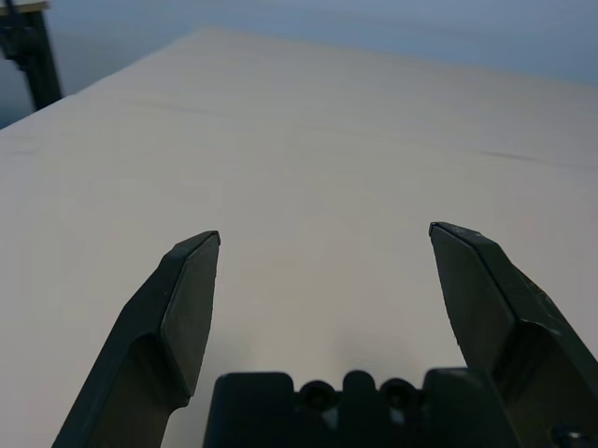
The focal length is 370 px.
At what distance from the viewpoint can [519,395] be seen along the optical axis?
8.1cm

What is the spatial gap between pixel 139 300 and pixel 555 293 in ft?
0.922

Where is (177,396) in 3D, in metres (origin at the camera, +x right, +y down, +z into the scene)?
(-0.030, 0.042, 0.090)

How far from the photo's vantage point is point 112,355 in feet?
0.244

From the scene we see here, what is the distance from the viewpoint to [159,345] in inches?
3.19

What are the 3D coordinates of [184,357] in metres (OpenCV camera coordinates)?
(-0.028, 0.032, 0.089)

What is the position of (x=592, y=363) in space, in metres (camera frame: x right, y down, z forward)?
(0.052, 0.024, 0.064)

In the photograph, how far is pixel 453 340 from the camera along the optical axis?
0.210 metres

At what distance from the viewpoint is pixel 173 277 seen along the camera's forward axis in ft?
0.296

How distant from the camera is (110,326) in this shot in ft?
0.593

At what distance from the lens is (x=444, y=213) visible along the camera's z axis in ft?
1.032

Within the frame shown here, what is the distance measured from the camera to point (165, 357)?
8.3 centimetres

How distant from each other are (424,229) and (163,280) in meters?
0.248

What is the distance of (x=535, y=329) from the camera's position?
73 mm
